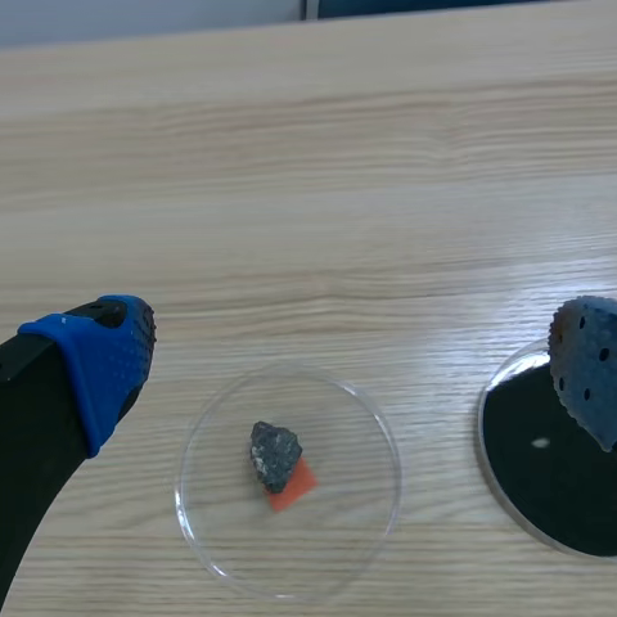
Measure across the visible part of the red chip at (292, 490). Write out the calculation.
Actual span ≈ 2.2 cm
Edges: (275, 510), (310, 469)
Span in the image = √((310 - 275)² + (510 - 469)²) = 54 px
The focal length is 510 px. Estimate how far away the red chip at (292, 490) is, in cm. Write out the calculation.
Depth = focal length × actual span / span in the image = 510 × 2.2 / 54 = 20.8 cm
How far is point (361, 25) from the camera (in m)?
0.34
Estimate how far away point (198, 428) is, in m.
0.22
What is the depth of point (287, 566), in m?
0.20
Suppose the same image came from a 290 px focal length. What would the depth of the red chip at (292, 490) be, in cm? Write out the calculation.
Depth = focal length × actual span / span in the image = 290 × 2.2 / 54 = 11.8 cm
